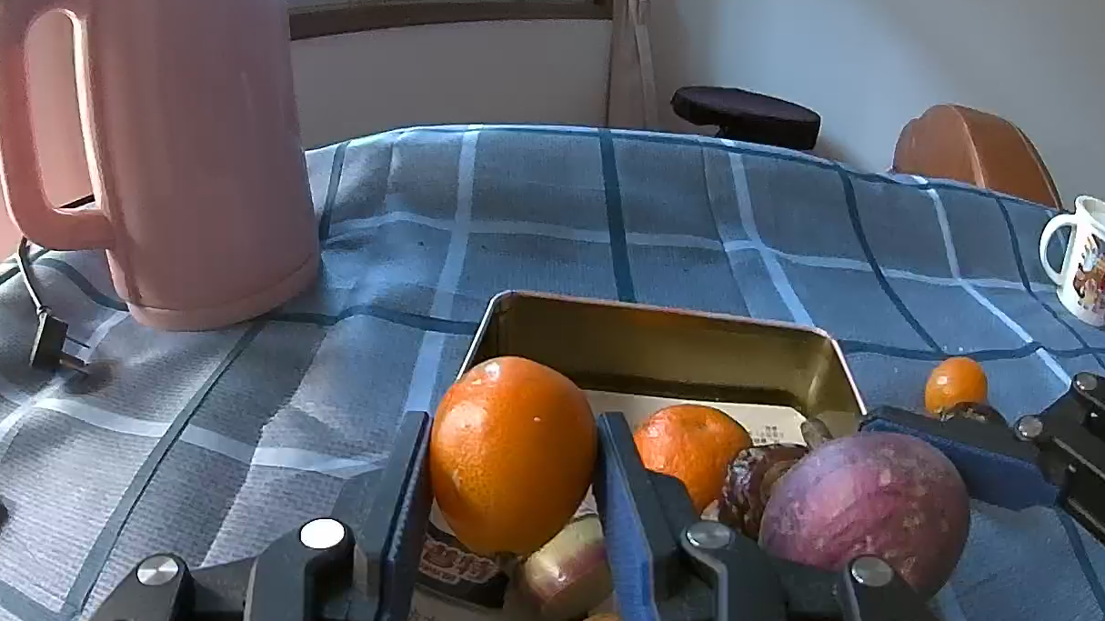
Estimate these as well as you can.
Question: Let's figure out how wide the orange seen at (510, 454) is.
Answer: 32 millimeters

Question: If I'm looking through this camera, how far away is the orange seen at (510, 454)?
Answer: 97 millimeters

Question: Depth reading at the pink kettle?
Answer: 263 millimeters

